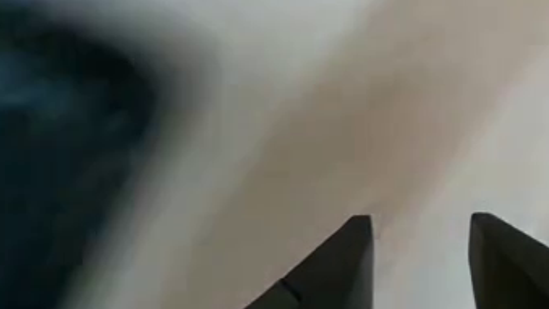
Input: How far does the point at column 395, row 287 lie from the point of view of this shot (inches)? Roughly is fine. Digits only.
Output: 6
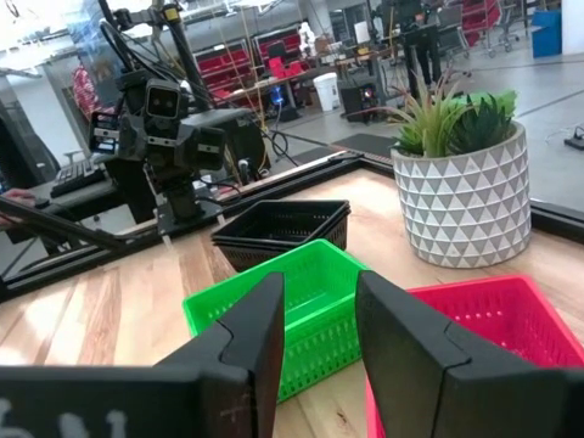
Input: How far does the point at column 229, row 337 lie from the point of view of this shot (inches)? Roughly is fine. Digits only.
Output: 3
